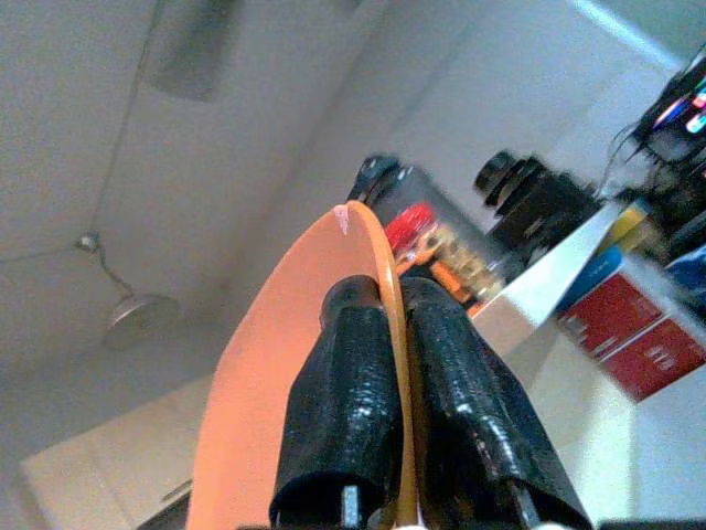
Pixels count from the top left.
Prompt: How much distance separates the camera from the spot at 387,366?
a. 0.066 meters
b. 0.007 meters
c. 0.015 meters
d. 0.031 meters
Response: a.

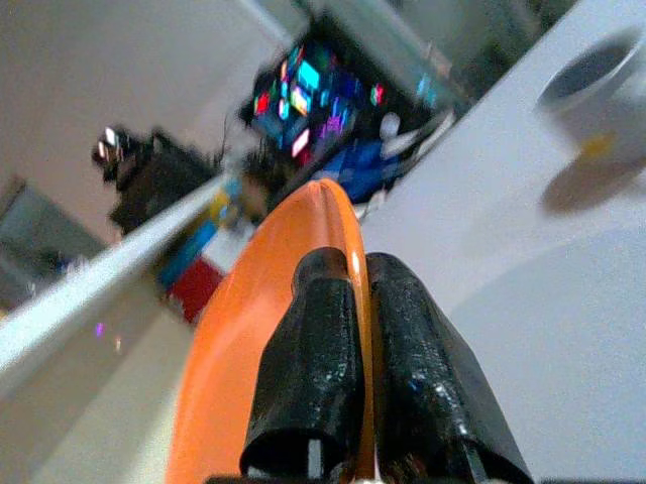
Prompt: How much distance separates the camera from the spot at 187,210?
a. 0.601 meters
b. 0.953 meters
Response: b.

